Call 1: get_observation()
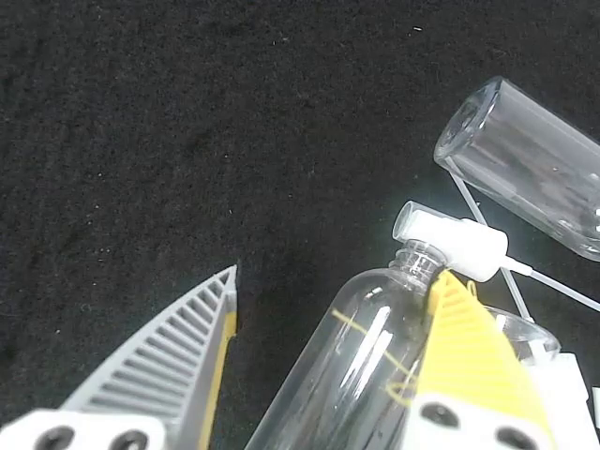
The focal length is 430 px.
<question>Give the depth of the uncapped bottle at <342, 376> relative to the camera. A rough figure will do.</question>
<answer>~129 millimeters</answer>
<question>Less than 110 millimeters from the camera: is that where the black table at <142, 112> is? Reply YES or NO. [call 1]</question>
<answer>NO</answer>
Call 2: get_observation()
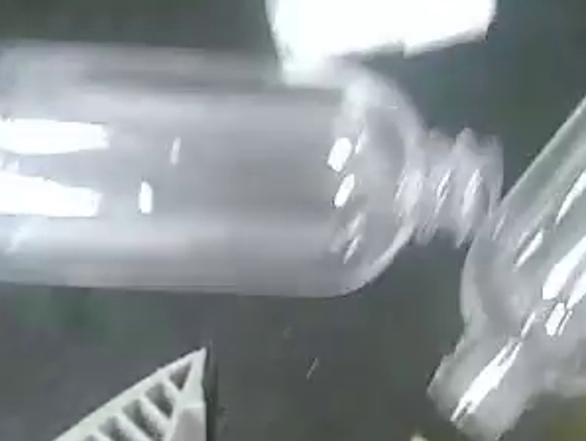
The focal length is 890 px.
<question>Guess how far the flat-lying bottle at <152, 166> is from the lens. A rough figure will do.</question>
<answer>~172 millimeters</answer>
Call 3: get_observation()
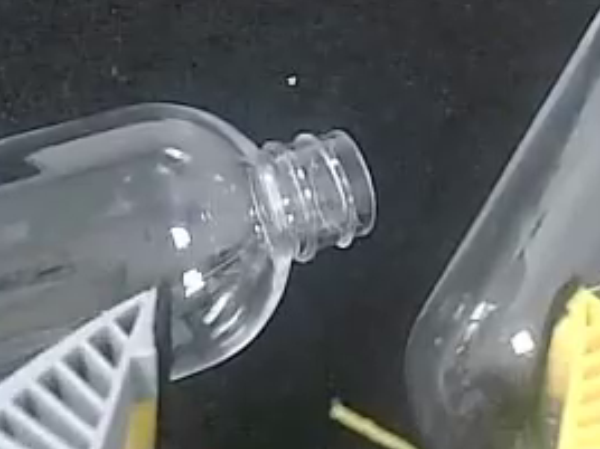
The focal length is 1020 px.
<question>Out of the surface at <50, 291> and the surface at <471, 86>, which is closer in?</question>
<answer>the surface at <50, 291></answer>
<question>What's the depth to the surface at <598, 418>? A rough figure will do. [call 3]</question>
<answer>~110 millimeters</answer>
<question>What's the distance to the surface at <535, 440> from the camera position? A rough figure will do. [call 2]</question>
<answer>~206 millimeters</answer>
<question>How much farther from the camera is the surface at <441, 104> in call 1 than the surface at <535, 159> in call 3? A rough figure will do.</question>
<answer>35 millimeters</answer>
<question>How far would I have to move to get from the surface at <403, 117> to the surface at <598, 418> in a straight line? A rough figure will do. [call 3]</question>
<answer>~102 millimeters</answer>
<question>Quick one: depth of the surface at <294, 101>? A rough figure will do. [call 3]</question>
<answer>~200 millimeters</answer>
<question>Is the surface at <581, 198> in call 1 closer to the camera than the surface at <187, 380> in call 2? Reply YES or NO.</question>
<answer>NO</answer>
